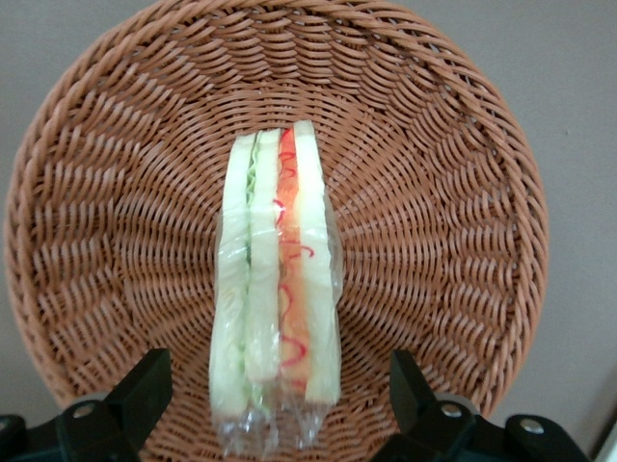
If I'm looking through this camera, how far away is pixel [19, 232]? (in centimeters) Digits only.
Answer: 20.2
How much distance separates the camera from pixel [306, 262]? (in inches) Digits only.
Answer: 6.0
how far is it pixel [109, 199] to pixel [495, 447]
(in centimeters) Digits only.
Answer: 23.9
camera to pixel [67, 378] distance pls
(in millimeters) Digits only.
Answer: 216
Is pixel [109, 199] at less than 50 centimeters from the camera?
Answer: Yep
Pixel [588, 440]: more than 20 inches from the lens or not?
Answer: Nope
